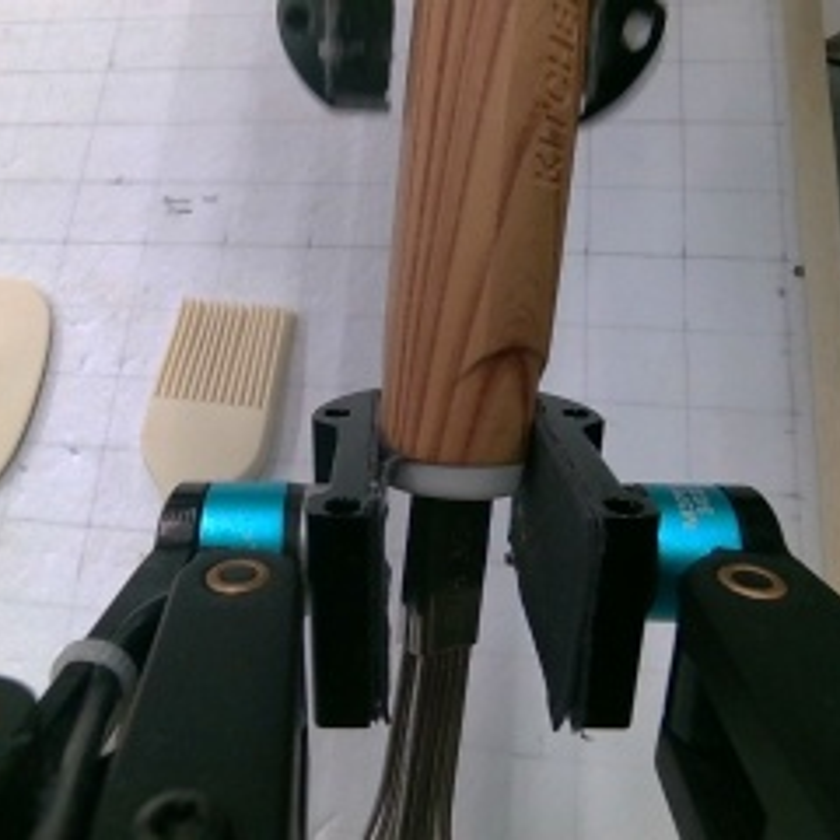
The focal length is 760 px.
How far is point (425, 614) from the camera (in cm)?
8.6
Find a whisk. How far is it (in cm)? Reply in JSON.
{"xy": [481, 225], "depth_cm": 8.0}
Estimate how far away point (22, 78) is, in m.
0.234
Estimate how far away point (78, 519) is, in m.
0.190
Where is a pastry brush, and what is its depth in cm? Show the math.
Location: (218, 386)
Edge pixels: (157, 384), (276, 414)
Size in the image = √((276 - 157)² + (414 - 384)²) = 123 px
Actual size ≈ 3.1 cm
Depth = focal length · actual size / size in the image = 760 · 3.1 / 123 = 19.2 cm
